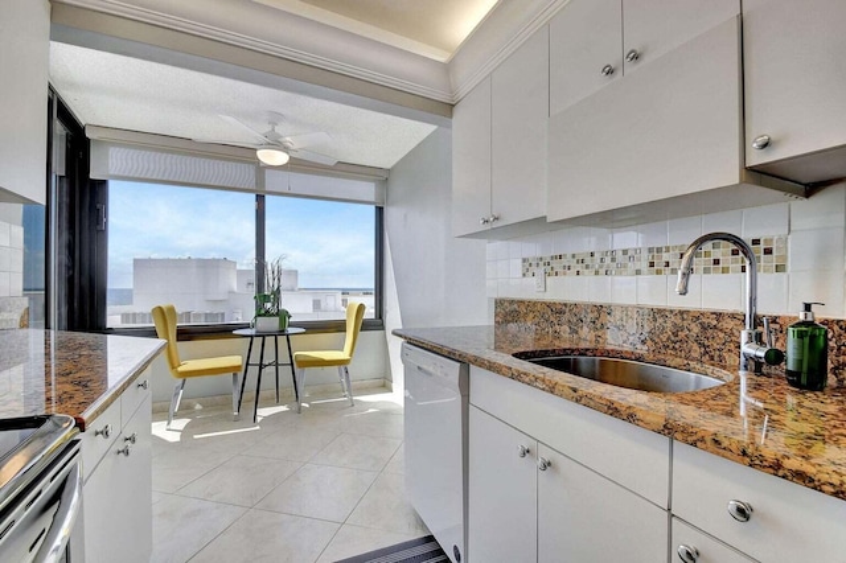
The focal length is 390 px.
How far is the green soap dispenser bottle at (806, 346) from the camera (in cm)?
82.3
